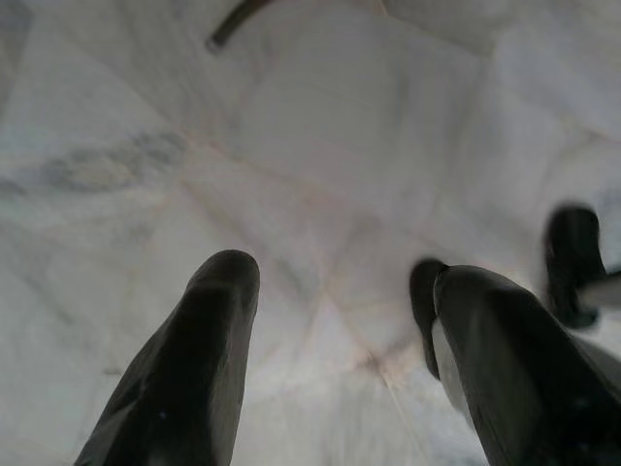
The depth of the spot at (441, 87) is 63 centimeters.
The depth of the spot at (439, 447) is 65 centimeters.
The depth of the spot at (367, 438) is 66 centimeters.
The depth of the spot at (84, 246) is 70 centimeters.
